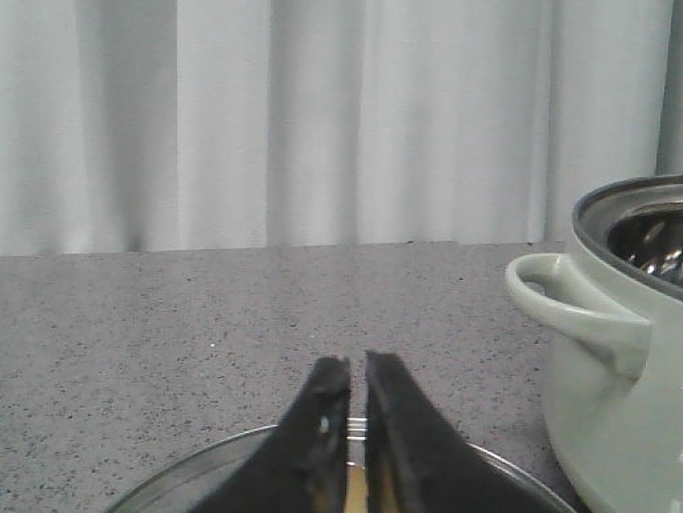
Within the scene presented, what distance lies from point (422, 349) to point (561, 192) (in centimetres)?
30.6

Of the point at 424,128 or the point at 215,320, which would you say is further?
the point at 424,128

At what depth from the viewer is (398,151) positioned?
65.8 cm

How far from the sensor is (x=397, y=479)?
0.08 meters

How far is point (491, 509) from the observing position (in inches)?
2.54

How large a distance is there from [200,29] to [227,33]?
0.02m

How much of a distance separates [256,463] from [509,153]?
62.6cm

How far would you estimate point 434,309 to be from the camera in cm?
54.3

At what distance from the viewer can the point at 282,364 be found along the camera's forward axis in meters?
0.46

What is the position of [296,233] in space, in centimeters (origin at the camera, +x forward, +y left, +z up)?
(68.8, 4.7, 2.4)

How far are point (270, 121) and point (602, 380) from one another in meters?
0.45

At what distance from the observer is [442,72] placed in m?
0.64

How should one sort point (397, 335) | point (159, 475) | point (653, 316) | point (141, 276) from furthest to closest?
point (141, 276) → point (397, 335) → point (159, 475) → point (653, 316)

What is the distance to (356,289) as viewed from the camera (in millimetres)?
583

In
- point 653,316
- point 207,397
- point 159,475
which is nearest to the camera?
point 653,316

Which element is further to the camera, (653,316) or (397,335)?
(397,335)

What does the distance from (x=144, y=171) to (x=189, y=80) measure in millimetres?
105

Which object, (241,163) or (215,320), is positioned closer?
(215,320)

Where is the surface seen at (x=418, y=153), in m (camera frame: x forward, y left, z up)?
(0.666, -0.079, 0.105)

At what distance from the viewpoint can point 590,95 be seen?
654 millimetres

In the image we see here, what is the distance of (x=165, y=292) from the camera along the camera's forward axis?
58.1cm

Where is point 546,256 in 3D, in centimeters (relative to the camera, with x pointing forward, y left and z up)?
(30.7, -9.6, 0.0)

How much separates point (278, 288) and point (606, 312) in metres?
0.36
